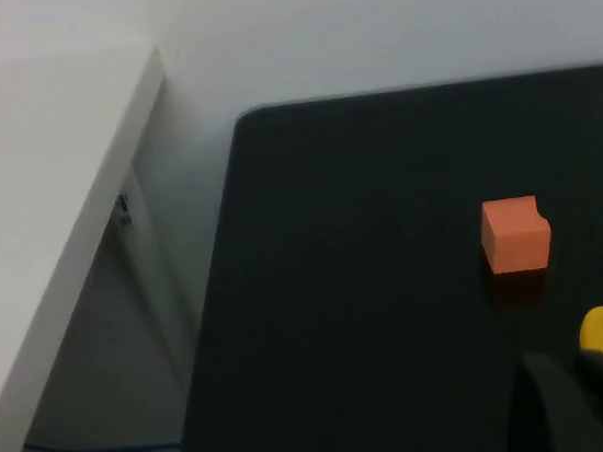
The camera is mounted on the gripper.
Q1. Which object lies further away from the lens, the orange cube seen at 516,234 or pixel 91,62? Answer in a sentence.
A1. Pixel 91,62 is further away.

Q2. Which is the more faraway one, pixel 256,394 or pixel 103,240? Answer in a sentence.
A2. Pixel 103,240 lies farther out.

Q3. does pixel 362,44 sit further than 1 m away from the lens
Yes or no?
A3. No.

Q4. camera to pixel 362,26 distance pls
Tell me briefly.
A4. 0.630 m, roughly.

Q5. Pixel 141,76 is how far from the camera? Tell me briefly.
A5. Depth: 0.613 m.

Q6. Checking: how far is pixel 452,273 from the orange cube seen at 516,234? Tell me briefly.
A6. About 0.051 m, straight-line.

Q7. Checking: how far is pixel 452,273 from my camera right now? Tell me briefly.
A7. Depth: 0.457 m.

